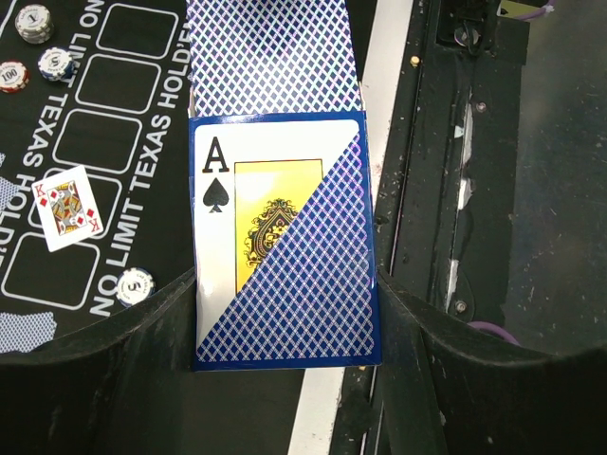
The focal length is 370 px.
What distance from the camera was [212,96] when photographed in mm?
140

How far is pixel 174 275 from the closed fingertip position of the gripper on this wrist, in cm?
28.7

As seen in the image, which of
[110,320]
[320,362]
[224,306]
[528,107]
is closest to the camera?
[320,362]

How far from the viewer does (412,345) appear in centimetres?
8.9

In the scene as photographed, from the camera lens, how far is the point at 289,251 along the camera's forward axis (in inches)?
5.00

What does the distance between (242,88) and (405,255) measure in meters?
0.31

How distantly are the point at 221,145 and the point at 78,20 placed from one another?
1.638 feet

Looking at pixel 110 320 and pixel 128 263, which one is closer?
pixel 110 320

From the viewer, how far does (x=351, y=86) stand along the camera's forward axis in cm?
14.1

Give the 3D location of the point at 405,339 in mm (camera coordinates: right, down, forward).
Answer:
(25, 28, 95)

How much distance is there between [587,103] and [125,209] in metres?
0.56

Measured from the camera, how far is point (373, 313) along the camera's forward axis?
0.407 feet

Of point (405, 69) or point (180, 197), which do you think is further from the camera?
point (405, 69)

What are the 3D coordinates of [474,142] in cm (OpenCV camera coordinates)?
(19.9, -10.6, 43.7)

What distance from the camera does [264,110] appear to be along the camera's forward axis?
0.453 ft

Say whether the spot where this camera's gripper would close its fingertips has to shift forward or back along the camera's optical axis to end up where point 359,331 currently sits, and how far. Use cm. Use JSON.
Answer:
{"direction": "back", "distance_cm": 2.6}

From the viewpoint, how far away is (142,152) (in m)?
0.43

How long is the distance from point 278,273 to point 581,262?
41.9 centimetres

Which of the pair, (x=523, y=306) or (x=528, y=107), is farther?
(x=528, y=107)

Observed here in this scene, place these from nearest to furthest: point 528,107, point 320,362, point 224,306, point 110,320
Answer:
1. point 320,362
2. point 110,320
3. point 224,306
4. point 528,107

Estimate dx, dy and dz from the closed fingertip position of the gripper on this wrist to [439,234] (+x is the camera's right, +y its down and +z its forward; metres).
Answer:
(0.155, -0.016, 0.264)

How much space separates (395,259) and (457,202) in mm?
98

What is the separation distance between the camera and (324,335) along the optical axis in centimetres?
8.4

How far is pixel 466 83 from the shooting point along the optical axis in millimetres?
456

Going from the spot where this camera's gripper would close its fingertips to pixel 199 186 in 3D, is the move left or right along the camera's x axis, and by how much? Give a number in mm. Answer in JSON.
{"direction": "left", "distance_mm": 31}

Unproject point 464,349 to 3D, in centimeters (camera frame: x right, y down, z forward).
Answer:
(3.1, 2.3, 7.1)

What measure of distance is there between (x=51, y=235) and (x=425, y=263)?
1.365 feet
